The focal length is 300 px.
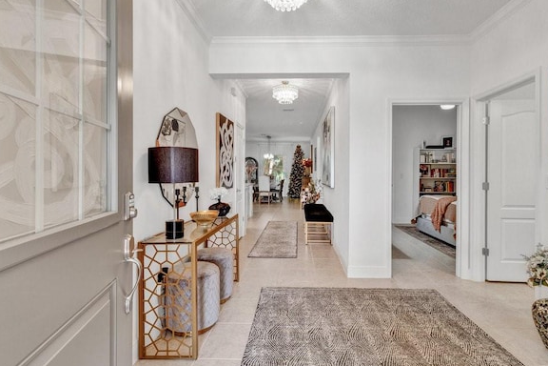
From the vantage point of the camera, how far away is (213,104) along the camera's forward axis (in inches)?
148

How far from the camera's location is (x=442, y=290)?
3087 mm

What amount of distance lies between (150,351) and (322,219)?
3309 millimetres

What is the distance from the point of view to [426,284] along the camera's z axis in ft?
10.7

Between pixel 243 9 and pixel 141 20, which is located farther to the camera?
pixel 243 9

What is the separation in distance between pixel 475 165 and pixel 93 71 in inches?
145

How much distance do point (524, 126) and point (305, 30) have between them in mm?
2677

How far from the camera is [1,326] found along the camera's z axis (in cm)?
55

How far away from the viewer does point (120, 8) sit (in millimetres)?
1022

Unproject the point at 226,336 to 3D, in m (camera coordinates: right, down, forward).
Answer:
(-0.35, 1.16, 2.26)

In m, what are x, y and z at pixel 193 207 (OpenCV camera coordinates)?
(-0.82, 0.25, 3.06)

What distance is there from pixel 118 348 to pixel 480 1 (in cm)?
371

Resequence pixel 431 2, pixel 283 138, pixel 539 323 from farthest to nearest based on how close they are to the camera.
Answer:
pixel 283 138 → pixel 431 2 → pixel 539 323

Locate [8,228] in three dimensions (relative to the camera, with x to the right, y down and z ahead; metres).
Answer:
(-0.52, 0.09, 0.60)

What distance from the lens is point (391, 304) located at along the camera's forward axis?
2750mm

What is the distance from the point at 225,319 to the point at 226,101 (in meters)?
3.06

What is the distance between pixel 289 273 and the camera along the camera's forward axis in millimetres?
3633

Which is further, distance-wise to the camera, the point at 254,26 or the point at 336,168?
the point at 336,168

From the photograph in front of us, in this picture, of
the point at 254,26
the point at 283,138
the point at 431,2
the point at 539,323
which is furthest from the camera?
the point at 283,138

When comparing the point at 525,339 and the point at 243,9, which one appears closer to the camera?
the point at 525,339

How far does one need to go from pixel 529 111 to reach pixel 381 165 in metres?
1.71

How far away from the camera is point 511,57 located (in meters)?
2.72

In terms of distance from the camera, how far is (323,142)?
21.4ft
